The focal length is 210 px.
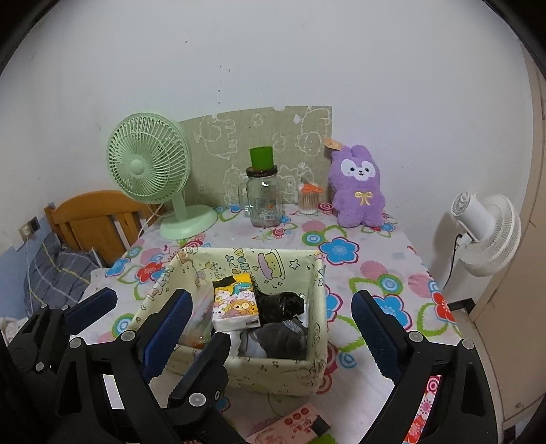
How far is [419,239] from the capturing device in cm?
64.5

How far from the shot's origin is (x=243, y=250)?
269mm

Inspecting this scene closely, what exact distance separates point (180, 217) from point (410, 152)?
69.8 cm

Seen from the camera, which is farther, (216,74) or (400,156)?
(400,156)

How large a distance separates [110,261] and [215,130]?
81.0 cm

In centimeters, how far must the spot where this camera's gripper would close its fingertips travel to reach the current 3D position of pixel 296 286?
15.7

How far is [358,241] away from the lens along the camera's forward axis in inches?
16.84

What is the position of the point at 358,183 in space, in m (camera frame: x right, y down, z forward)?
(0.203, -0.118, 0.453)

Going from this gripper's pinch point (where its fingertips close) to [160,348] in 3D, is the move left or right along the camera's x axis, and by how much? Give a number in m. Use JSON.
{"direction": "left", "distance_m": 0.047}

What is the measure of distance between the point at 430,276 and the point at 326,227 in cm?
26.4

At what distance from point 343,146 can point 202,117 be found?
398mm

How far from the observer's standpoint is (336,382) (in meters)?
0.194

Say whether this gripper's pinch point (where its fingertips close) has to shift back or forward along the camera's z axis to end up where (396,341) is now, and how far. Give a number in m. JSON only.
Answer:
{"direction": "back", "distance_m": 0.066}

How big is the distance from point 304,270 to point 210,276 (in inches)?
5.39

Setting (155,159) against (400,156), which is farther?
(400,156)

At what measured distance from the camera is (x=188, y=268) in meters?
0.284

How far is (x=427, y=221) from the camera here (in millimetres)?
605

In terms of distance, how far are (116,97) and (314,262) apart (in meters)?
0.788

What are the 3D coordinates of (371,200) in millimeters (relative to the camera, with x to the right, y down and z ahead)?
(234, -79, 449)

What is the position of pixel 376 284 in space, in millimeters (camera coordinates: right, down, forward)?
(178, 85, 319)

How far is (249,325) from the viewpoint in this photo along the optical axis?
214 mm

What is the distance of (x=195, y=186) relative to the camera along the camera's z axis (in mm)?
622

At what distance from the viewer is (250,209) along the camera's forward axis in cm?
49.6

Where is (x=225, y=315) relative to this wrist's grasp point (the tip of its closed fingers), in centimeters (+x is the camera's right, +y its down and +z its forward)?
(-4.9, 4.9, 7.8)

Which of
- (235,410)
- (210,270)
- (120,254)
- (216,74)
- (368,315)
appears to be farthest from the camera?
(120,254)

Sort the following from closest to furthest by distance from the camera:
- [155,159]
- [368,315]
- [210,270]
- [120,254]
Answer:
1. [368,315]
2. [210,270]
3. [155,159]
4. [120,254]

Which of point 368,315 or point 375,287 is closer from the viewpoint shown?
point 368,315
